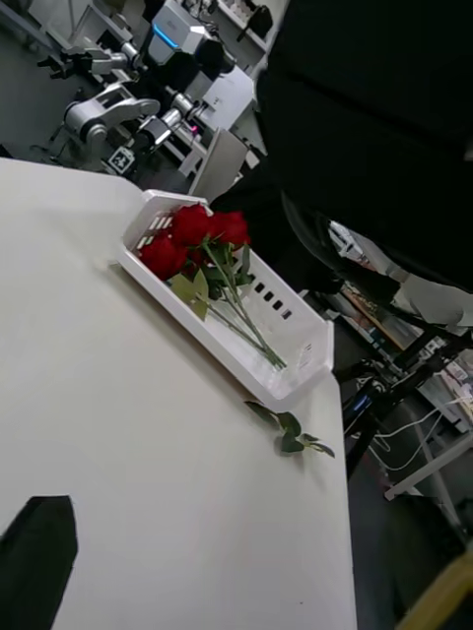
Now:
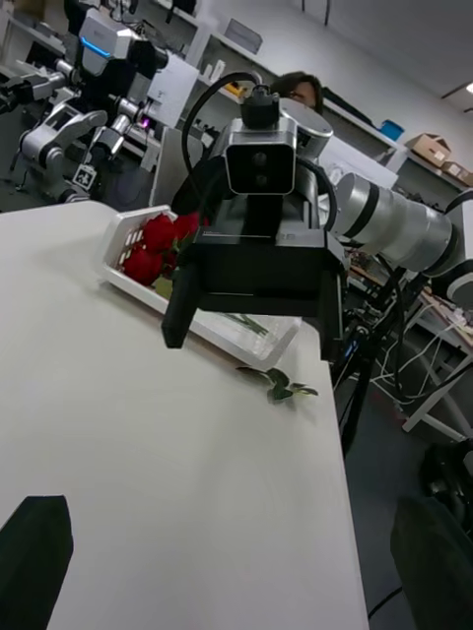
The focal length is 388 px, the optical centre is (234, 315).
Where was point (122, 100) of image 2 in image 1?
[178, 95]
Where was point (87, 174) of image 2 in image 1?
[124, 158]
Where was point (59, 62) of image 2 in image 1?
[125, 45]
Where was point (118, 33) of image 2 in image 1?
[191, 29]
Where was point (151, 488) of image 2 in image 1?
[107, 557]
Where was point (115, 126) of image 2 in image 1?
[165, 118]
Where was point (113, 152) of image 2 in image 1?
[157, 143]
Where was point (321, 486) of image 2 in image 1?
[325, 584]
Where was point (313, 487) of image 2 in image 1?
[316, 584]
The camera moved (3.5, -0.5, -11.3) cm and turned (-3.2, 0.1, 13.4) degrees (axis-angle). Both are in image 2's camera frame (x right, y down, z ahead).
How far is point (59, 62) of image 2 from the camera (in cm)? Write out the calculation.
Same point in image 1: (125, 45)
Lens distortion: small
With the camera's turn undone = (125, 45) rotated by (3.2, -0.1, -13.4) degrees = (55, 46)
Parallax in y = 46 − 62 = -16 px
Pixels from centre = 46 − 315 = -269 px
Depth = (focal length × move down − pixels from centre × move ahead) ÷ parallax = (388 × (-0.5) − (-269) × (-11.3)) ÷ (-16) = (-194 − 3039.7) ÷ (-16) = -3233.7 ÷ (-16) = 202.1 cm
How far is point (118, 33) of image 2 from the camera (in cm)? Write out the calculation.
Same point in image 1: (191, 29)
Lens distortion: too large to triangulate
Depth ≈ 177.0 cm
